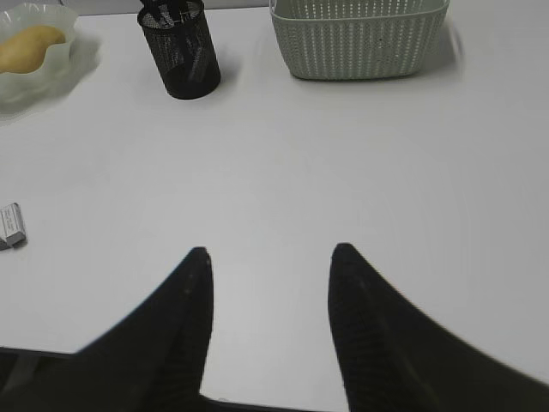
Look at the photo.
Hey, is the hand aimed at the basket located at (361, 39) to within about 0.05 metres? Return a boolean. false
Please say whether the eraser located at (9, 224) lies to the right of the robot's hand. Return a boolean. false
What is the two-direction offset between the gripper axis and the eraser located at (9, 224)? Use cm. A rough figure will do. left by 26 centimetres; down by 14 centimetres
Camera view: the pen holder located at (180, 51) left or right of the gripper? left
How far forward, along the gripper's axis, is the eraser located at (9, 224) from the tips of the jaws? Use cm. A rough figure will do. about 28 centimetres
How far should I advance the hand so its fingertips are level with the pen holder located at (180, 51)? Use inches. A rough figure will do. about 16 inches
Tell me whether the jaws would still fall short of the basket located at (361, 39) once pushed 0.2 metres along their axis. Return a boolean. true
